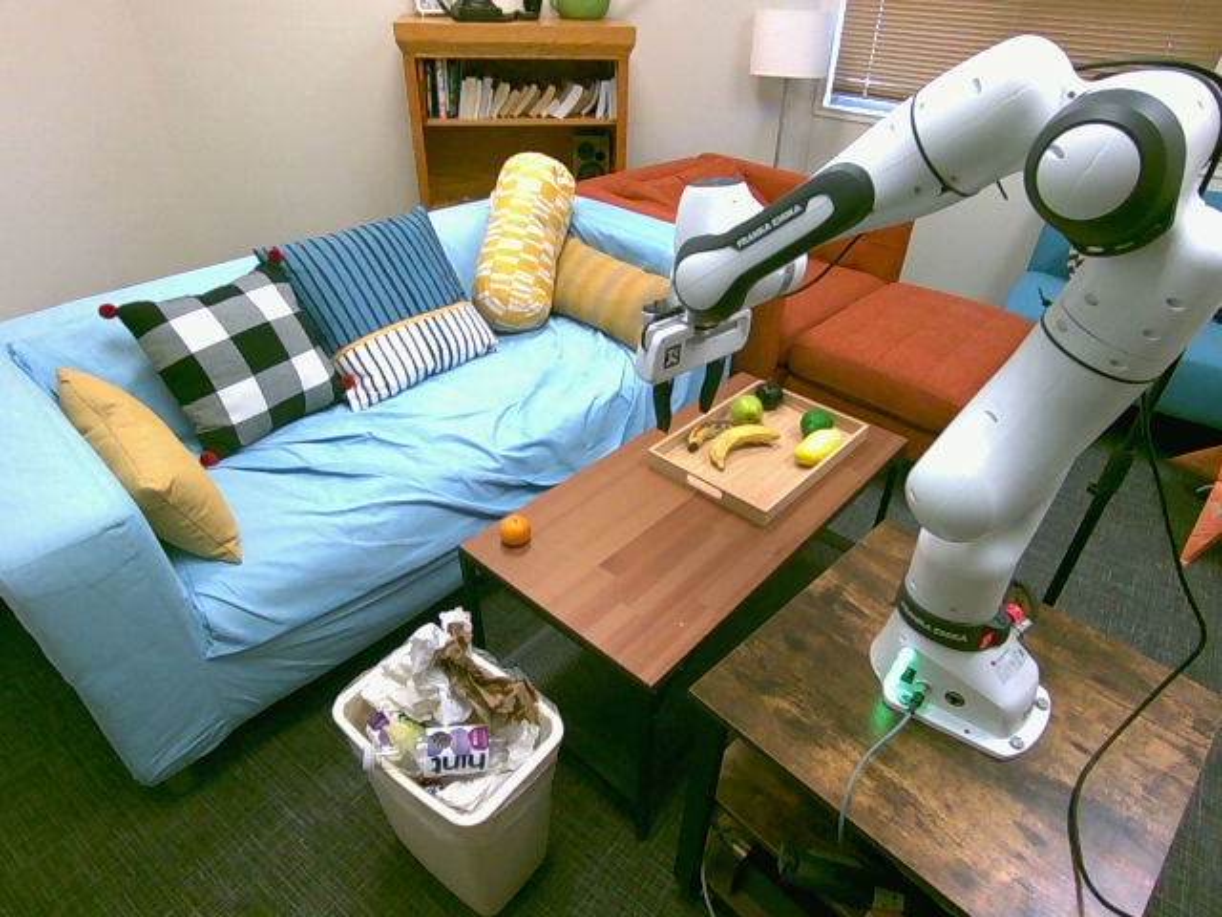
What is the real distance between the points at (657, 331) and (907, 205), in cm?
35.2
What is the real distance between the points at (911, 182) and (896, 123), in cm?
5.6
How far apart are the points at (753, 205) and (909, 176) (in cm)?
23.7
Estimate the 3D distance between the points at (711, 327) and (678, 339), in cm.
5.0
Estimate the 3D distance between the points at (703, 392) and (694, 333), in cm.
13.8
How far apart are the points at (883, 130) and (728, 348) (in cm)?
41.8
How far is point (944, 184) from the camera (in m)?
0.698
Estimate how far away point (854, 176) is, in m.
0.713
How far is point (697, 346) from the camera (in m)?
1.042
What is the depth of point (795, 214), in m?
0.754
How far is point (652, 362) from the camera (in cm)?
99.3
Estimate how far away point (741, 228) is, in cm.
79.8
